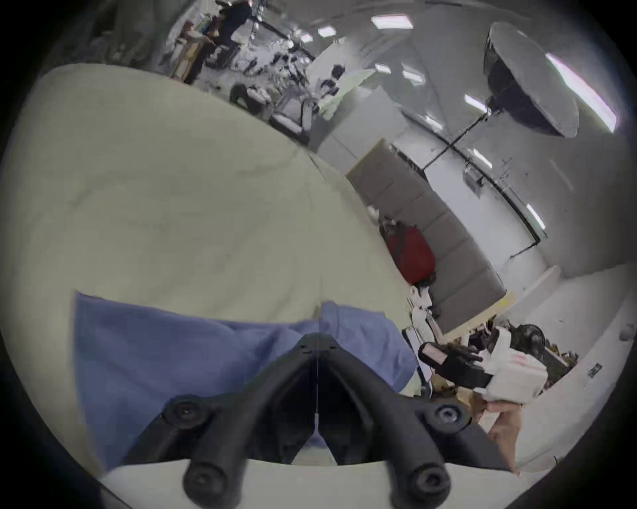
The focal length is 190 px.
**Question:** How far into the scene is the spot at pixel (x=295, y=108), counting from the camera, in metres? Leave out the unit.
**Answer:** 2.562

**Question:** Distance from camera to the spot at pixel (x=430, y=113) minus distance to the spot at pixel (x=199, y=216): what is it, in metres? Leave out the unit.
**Answer:** 5.488

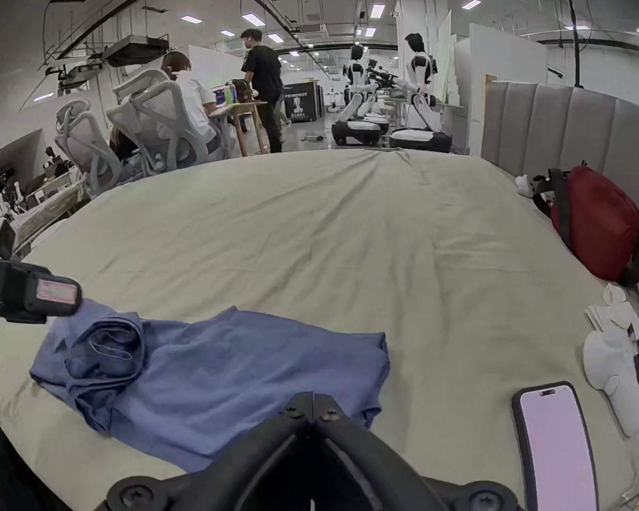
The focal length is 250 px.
**Question:** How far into the scene is the spot at pixel (x=210, y=398), counting from the camera, in metres? Leave out the unit.
**Answer:** 0.159

**Question:** Distance from camera to the spot at pixel (x=471, y=133) minus distance to the spot at pixel (x=264, y=409): what is it, in metres? Leave out the unit.
**Answer:** 2.227

